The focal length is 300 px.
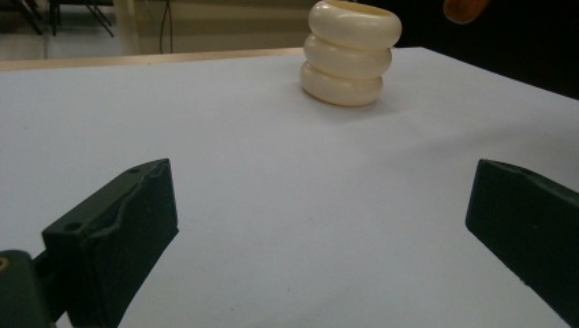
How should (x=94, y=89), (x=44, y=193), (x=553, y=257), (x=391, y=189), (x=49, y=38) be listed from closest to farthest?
1. (x=553, y=257)
2. (x=44, y=193)
3. (x=391, y=189)
4. (x=94, y=89)
5. (x=49, y=38)

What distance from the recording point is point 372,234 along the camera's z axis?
191mm

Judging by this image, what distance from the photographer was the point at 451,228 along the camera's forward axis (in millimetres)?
205

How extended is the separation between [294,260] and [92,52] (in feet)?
9.52

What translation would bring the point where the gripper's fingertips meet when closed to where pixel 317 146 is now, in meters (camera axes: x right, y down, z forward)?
(0.015, -0.018, 0.157)

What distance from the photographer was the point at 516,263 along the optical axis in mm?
79

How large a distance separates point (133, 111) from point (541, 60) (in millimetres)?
868

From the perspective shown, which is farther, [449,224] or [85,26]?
[85,26]

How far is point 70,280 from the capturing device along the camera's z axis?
0.190 ft

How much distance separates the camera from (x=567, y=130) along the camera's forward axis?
0.38 m

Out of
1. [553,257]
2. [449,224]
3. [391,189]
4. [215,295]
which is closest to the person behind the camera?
[553,257]

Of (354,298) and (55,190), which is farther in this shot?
(55,190)

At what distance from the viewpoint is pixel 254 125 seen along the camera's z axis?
28.6cm

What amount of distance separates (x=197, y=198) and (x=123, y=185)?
12.6 centimetres

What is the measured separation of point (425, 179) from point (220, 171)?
16.8cm

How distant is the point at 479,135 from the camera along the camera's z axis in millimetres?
334

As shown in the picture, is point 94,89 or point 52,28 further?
point 52,28

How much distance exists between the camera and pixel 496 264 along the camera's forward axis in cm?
18.4

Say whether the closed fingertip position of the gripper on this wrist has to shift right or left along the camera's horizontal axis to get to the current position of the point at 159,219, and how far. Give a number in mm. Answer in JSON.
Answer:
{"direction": "left", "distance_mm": 46}

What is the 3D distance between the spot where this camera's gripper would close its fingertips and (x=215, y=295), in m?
0.08

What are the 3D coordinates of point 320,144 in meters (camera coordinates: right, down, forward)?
(0.028, -0.018, 0.273)

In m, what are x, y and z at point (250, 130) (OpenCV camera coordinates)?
(-0.036, -0.031, 0.277)

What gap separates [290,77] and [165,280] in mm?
319

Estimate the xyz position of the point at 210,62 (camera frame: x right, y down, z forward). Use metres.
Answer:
(-0.110, -0.143, 0.414)

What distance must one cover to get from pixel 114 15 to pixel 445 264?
12.594 ft

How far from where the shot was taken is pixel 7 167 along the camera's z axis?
0.637 ft

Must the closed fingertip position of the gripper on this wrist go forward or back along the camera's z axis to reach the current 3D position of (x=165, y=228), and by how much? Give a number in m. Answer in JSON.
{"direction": "back", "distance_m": 0.027}
